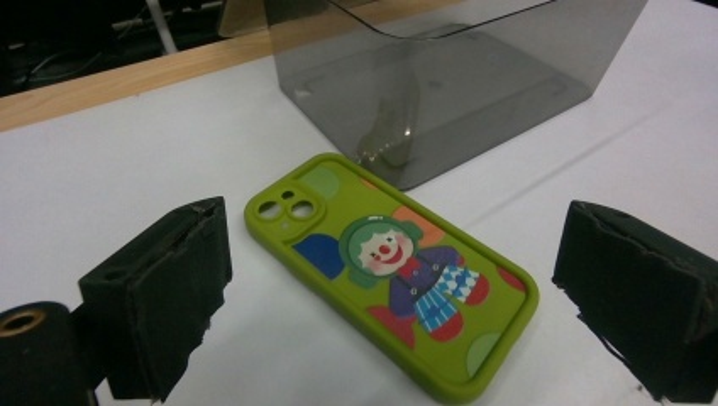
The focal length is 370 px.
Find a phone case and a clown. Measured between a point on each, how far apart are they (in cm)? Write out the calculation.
Phone case: pixel (434, 296), depth ~ 17.3 cm
Clown: pixel (427, 274), depth ~ 18.1 cm
Difference across the image ~ 0.9 cm
Depth difference = 18.1 - 17.3 = 0.8 cm
Distance = sqrt(difference across the image**2 + depth difference**2) = sqrt(0.9**2 + 0.8**2) = 1.2 cm
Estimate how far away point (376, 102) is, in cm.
18.8
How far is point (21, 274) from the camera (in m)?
0.19
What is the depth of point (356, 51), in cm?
18.1
